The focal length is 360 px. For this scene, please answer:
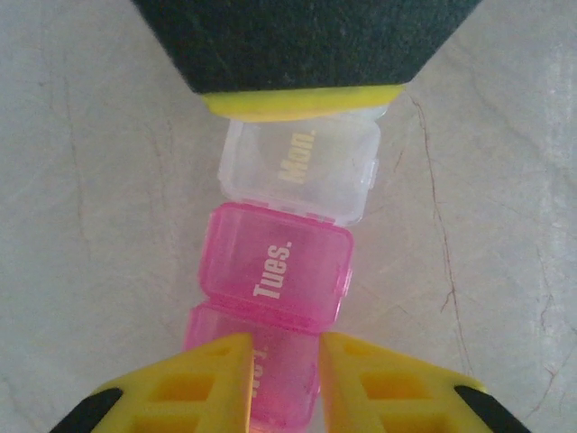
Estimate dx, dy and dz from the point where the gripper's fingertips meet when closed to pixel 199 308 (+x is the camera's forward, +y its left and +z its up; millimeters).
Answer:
(8, 25, 9)

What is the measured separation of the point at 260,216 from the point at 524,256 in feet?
0.274

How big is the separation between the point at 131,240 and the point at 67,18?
3.22 inches

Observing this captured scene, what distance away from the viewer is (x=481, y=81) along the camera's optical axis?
0.359 ft

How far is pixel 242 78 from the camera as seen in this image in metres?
0.052

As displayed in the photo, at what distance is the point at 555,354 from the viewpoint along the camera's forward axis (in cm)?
10.9

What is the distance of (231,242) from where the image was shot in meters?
0.097

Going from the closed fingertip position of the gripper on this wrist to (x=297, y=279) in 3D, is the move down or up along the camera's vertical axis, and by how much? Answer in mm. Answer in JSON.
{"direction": "up", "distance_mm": 19}

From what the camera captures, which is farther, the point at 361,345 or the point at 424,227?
the point at 424,227

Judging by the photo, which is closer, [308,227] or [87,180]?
[308,227]

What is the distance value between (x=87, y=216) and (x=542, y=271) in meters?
0.152

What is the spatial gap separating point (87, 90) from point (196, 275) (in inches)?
2.98

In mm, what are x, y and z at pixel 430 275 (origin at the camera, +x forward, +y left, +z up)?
(112, -47, -18)

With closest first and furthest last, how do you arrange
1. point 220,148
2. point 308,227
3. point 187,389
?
point 187,389
point 308,227
point 220,148

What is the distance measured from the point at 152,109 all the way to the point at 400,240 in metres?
0.094

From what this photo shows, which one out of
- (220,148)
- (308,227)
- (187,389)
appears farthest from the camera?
(220,148)

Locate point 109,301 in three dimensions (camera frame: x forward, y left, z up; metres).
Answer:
(0.125, 0.062, -0.030)

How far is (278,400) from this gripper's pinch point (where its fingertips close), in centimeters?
1.4

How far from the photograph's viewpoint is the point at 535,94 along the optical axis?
10.8 centimetres

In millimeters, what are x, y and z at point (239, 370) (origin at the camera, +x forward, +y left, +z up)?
(70, 9, -30)

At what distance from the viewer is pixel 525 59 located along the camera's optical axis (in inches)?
4.25

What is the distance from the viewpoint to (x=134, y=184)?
0.402 ft

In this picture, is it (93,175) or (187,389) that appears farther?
(93,175)

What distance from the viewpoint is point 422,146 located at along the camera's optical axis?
0.367 ft

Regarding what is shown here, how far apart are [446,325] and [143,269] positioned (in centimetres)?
10.3

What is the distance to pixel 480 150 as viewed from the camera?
11.0cm

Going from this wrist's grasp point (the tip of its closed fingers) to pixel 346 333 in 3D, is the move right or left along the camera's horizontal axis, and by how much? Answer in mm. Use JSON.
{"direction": "right", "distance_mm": 20}
